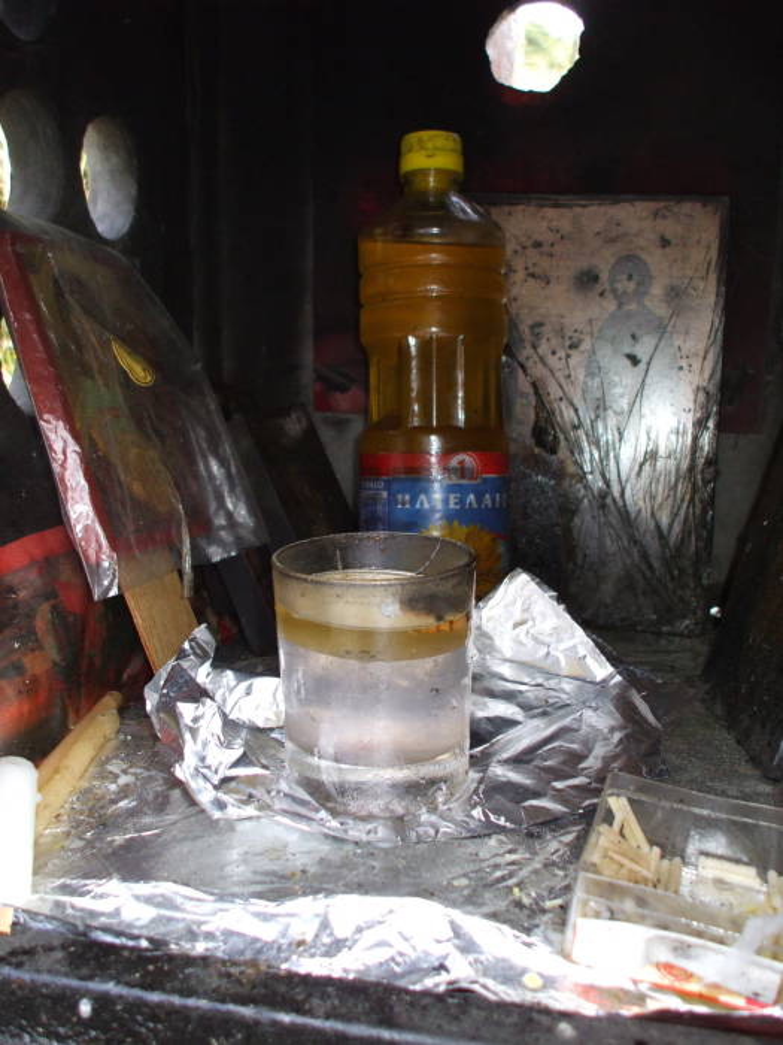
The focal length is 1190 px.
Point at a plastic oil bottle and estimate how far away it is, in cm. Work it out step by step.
Pixel: (436, 363)
Edge pixels: (427, 135), (480, 591)
Size in pixels = sqrt((480 - 427)**2 + (591 - 135)**2) = 459 px
Actual size ~ 26.6 cm
Distance = focal length * actual size / size in pixels = 1190 * 26.6 / 459 = 69.0 cm
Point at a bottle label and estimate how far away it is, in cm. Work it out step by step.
Pixel: (442, 502)
Edge pixels: (360, 469), (507, 529)
Size in pixels = sqrt((507 - 360)**2 + (529 - 469)**2) = 159 px
Actual size ~ 8.1 cm
Distance = focal length * actual size / size in pixels = 1190 * 8.1 / 159 = 60.6 cm
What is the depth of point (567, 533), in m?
0.690
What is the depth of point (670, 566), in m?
0.675
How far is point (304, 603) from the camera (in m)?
0.411
